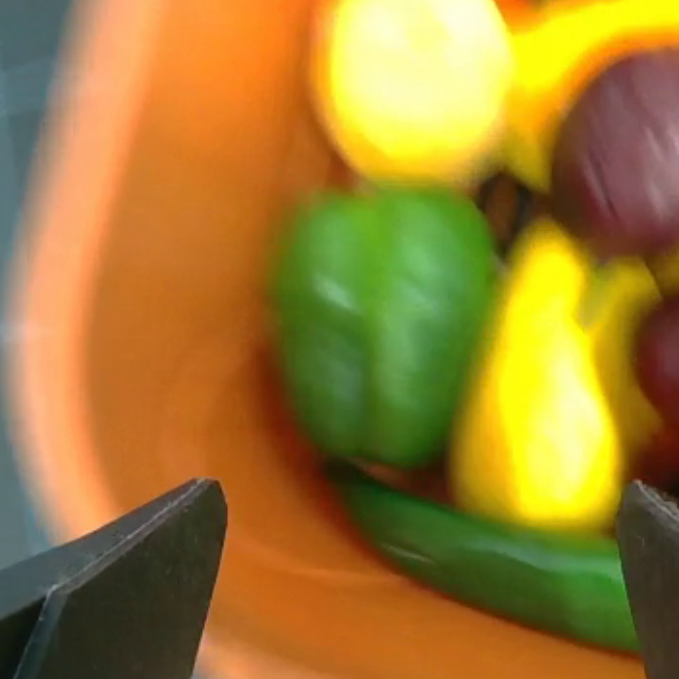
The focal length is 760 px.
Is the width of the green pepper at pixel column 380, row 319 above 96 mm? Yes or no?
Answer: No
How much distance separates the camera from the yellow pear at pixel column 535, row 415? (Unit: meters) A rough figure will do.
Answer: ~0.22 m
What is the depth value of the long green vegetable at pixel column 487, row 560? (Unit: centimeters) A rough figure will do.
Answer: ~21 cm
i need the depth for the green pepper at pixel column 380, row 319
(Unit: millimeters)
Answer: ~227 mm
